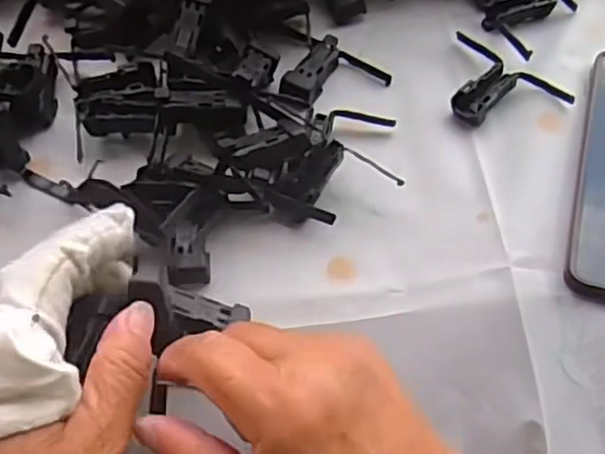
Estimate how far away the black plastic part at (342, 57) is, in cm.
41.0
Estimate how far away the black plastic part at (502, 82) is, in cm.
40.9
